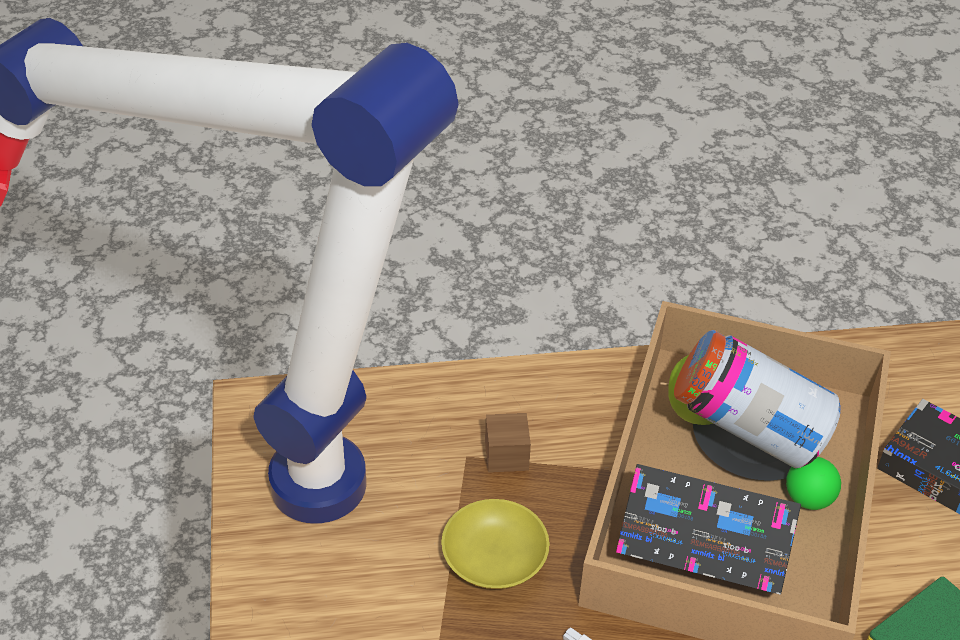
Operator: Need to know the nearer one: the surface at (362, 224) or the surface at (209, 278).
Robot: surface at (362, 224)
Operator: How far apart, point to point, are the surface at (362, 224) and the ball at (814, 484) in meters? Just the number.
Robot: 0.60
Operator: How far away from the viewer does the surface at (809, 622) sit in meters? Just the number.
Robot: 1.28
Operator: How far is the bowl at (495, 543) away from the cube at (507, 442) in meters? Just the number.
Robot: 0.11
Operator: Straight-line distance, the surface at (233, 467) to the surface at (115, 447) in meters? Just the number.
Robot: 1.23
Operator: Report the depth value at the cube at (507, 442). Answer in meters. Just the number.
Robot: 1.47
